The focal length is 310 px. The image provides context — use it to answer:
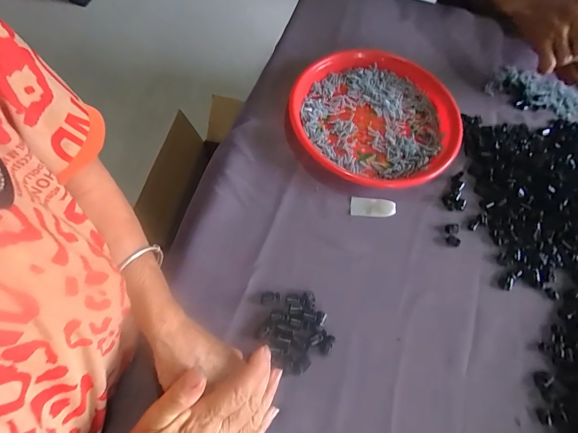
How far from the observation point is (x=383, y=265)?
1.229 ft

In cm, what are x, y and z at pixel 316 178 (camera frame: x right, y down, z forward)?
(3.7, -5.1, 41.8)

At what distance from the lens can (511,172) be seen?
41.8 centimetres

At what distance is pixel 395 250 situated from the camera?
0.38 m

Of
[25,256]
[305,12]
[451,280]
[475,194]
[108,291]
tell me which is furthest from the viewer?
[305,12]

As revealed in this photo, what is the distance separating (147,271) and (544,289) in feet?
1.44

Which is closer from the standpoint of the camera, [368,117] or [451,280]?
[451,280]

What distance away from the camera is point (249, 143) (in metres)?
0.43

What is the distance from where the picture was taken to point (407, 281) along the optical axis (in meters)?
0.37

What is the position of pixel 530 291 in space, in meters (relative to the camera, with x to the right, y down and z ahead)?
(0.287, 0.090, 0.372)

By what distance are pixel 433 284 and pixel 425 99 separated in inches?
11.11

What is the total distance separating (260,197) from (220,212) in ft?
0.18

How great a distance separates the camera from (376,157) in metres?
0.43

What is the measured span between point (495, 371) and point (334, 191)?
26.8cm

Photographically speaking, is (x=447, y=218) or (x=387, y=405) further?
(x=447, y=218)

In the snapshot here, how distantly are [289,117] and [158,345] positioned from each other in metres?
0.32

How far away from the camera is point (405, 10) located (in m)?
0.56

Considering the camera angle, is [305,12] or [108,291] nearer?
[108,291]

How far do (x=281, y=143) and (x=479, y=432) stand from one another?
15.55 inches

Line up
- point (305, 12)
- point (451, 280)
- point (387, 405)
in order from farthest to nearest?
1. point (305, 12)
2. point (451, 280)
3. point (387, 405)

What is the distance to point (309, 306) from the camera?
0.35 meters

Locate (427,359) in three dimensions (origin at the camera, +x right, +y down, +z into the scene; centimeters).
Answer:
(15.0, 15.5, 33.9)

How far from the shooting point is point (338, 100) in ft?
1.54
